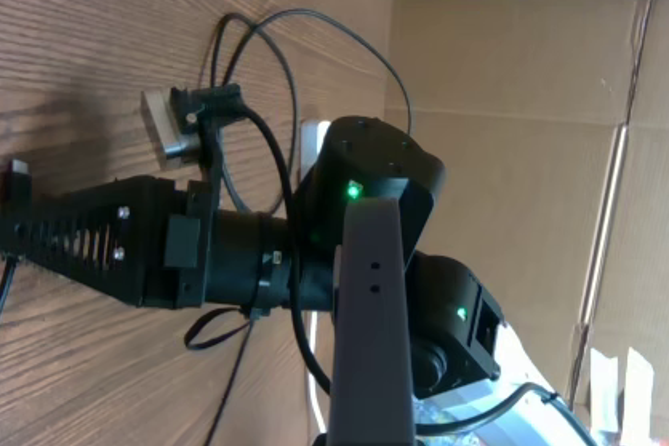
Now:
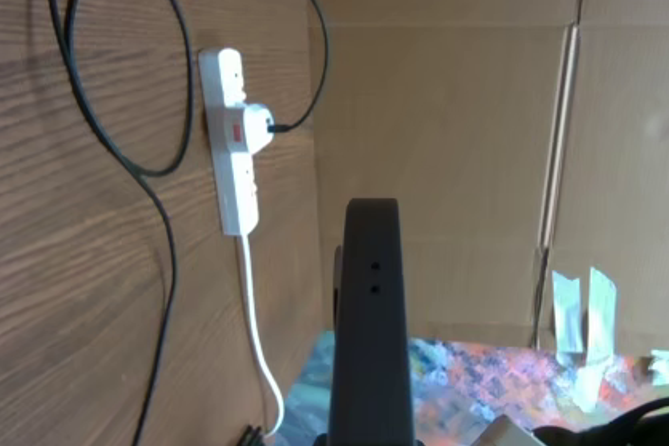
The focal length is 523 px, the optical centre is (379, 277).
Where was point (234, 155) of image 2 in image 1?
hidden
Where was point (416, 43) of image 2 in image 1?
[479, 130]
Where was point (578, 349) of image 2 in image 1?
[613, 428]
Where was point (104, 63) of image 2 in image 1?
[239, 124]
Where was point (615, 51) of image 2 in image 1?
[661, 151]
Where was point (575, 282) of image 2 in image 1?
[613, 361]
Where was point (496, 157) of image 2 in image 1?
[544, 236]
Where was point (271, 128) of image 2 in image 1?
hidden
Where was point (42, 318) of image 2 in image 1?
[166, 319]
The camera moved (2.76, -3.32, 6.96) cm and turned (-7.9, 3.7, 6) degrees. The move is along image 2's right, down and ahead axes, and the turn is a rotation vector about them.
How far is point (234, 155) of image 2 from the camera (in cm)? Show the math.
Same point in image 1: hidden, so can't triangulate
Depth: about 58.3 cm
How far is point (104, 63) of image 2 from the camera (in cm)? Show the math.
Same point in image 1: (239, 124)
Lens distortion: small
Corrected for the turn = (239, 124) rotated by (7.9, -3.7, -6) degrees = (174, 57)
Disparity in x = 174 - 104 = 70 px
Pixels from centre = 174 - 379 = -205 px
Depth = (focal length * move right - pixels from centre * move ahead) / disparity = (523 * 2.76 - (-205) * 6.96) / 70 = (1443.48 - (-1426.8)) / 70 = 2870.28 / 70 = 41.0 cm
